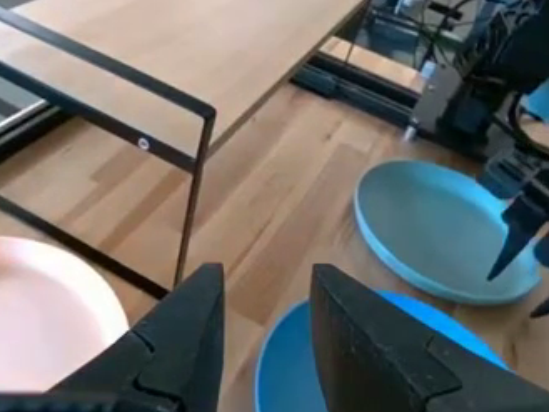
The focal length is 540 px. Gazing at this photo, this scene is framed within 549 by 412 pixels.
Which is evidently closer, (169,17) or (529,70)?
(169,17)

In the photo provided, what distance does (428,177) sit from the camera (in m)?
0.612

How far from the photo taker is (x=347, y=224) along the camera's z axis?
0.531 meters

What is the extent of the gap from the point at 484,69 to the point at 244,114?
37.6 centimetres

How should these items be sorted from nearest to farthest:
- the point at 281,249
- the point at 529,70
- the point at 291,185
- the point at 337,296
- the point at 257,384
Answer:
the point at 337,296, the point at 257,384, the point at 281,249, the point at 291,185, the point at 529,70

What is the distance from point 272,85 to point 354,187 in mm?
214

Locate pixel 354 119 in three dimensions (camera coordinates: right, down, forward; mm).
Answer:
(99, -109, 688)

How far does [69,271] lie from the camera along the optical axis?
0.384m

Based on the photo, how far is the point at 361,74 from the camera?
747 mm

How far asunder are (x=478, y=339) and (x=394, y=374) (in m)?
0.387

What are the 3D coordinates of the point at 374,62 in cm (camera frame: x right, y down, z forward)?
(14.6, -21.2, 80.9)

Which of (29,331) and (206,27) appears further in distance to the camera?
(206,27)

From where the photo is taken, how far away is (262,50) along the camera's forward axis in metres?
0.431

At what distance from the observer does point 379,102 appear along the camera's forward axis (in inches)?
27.69

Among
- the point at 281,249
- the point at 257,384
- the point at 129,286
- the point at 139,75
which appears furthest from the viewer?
the point at 281,249

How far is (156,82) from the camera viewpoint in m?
0.292

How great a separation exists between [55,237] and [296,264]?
20.2cm

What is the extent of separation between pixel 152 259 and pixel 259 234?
10.3 centimetres

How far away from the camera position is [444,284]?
19.81 inches

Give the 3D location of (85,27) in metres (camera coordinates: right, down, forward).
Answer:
(-0.140, -0.133, 0.388)

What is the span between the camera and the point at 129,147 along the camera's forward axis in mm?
532

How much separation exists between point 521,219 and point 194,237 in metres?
0.267

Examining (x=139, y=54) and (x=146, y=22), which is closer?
(x=139, y=54)
